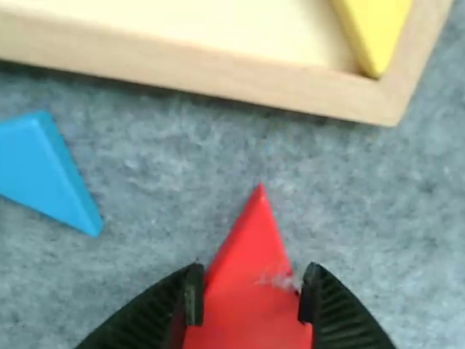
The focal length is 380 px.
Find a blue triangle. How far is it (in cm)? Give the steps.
Position in the image: (24, 165)
Opposite edges: (18, 202), (54, 120)
Size in the image = √((54 − 18)² + (202 − 120)²) = 90 px
Actual size ≈ 2.3 cm
Depth = focal length × actual size ÷ size in the image = 380 × 2.3 ÷ 90 = 9.7 cm
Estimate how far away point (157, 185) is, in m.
0.108
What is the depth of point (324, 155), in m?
0.107
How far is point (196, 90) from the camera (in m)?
0.086
